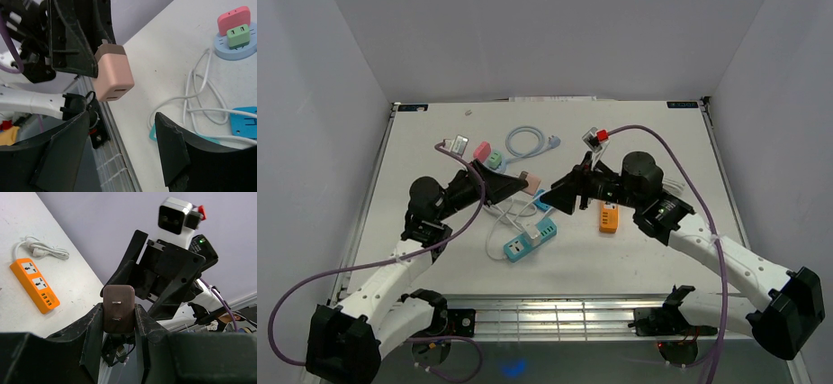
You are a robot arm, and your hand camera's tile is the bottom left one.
the plug @ 118,298_width = 26 millimetres
object length the plug @ 118,298 = 40 millimetres
